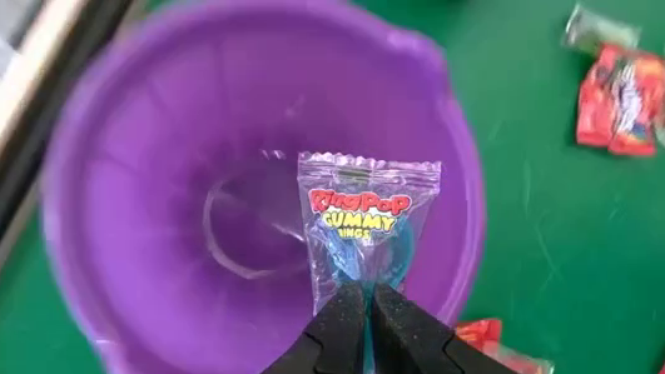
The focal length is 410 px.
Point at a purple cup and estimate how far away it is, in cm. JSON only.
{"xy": [244, 83], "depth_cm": 20.0}
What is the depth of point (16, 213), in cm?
24.9
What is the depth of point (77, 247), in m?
0.14
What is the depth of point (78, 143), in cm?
14.0
